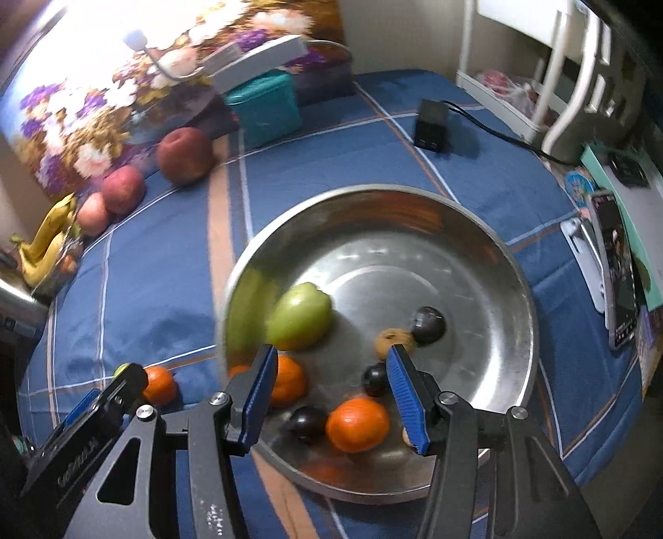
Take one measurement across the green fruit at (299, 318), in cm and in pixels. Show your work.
Physical span ~ 3.8 cm
Opposite edges: (276, 304), (323, 334)
Span in the image = sqrt((323 - 276)**2 + (334 - 304)**2) = 56 px
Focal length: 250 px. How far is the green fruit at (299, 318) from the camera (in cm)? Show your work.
Depth = focal length * physical span / span in the image = 250 * 3.8 / 56 = 17.0 cm
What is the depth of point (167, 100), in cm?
23.3
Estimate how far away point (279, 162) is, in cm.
26.6
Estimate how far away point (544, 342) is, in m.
0.16
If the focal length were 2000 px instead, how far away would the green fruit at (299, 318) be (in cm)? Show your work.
Depth = focal length * physical span / span in the image = 2000 * 3.8 / 56 = 135.7 cm
